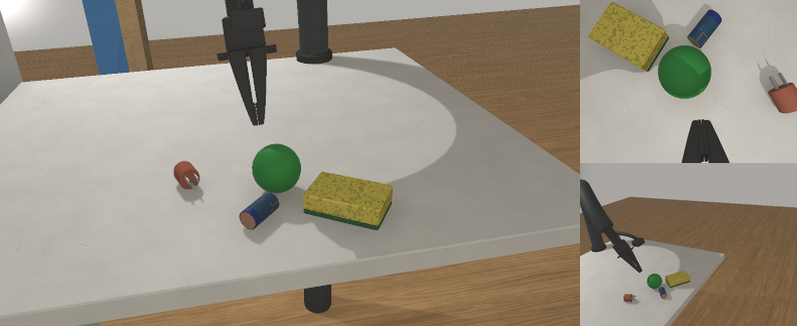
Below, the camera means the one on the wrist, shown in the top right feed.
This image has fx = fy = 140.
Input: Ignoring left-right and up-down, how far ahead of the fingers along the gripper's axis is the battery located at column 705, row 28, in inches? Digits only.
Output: 4.4
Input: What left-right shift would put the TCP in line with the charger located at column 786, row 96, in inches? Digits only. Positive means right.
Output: 4.1
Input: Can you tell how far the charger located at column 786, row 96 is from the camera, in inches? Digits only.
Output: 6.6
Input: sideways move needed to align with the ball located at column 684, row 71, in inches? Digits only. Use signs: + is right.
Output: -0.6
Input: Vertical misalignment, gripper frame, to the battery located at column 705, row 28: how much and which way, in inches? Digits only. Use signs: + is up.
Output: 2.3
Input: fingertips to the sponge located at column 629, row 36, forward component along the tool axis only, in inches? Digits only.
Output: 4.4
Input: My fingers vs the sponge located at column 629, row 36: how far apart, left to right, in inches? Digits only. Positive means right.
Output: -3.7
